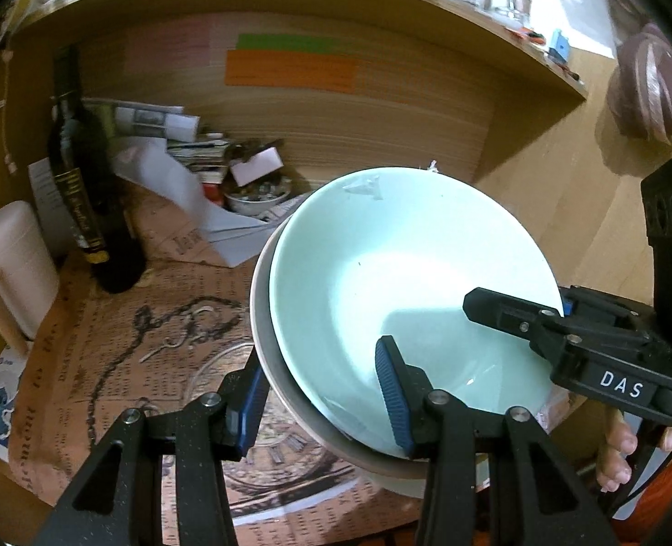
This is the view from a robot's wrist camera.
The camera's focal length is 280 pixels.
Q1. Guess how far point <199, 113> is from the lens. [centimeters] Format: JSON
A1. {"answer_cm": 35.6}

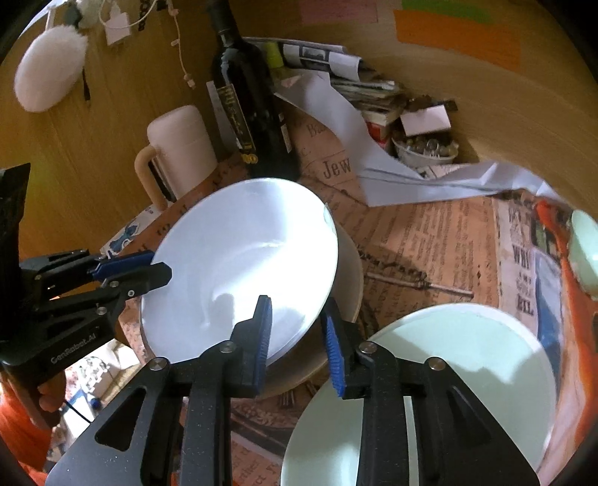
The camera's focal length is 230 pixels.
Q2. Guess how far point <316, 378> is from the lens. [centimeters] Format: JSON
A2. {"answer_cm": 14.0}

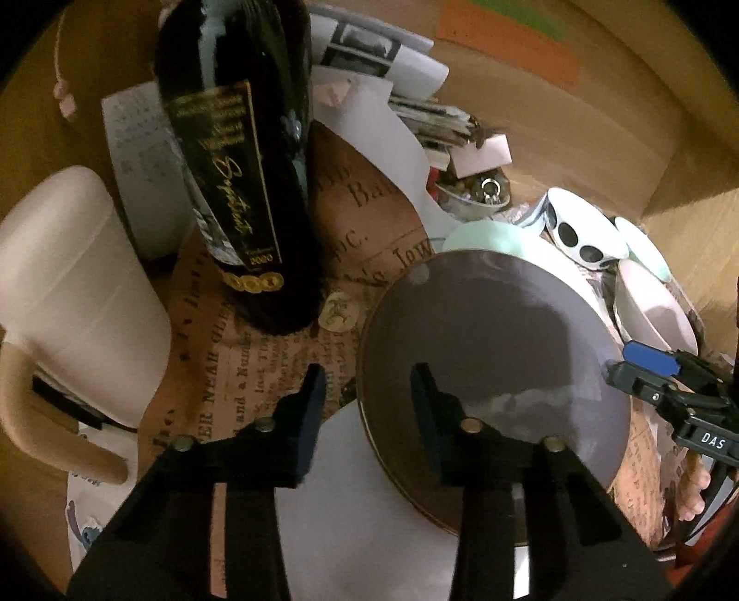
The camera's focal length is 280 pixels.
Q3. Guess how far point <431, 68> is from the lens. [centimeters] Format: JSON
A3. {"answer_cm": 14.4}

